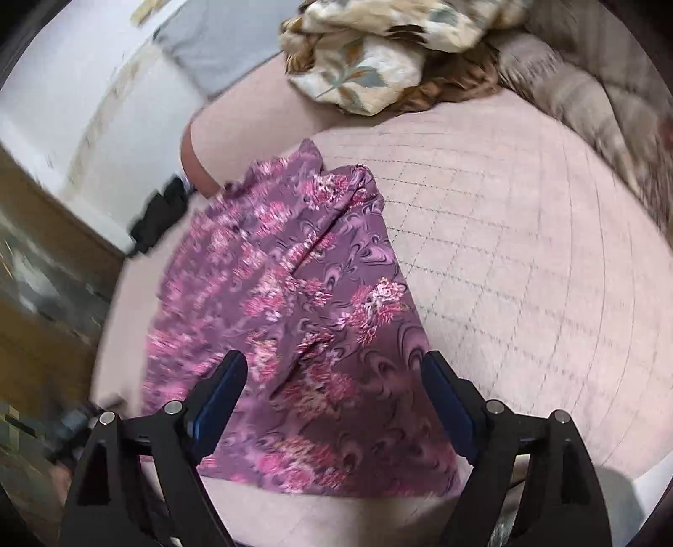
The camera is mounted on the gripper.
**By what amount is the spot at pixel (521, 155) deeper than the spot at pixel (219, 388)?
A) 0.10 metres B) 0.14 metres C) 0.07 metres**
B)

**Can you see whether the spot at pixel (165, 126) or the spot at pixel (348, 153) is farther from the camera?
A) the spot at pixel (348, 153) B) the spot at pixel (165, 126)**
B)

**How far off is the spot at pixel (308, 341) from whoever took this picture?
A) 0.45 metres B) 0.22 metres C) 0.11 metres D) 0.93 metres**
B)

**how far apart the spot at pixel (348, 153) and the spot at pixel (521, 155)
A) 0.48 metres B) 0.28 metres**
B)

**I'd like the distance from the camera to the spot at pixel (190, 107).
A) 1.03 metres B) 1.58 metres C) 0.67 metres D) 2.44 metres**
C)

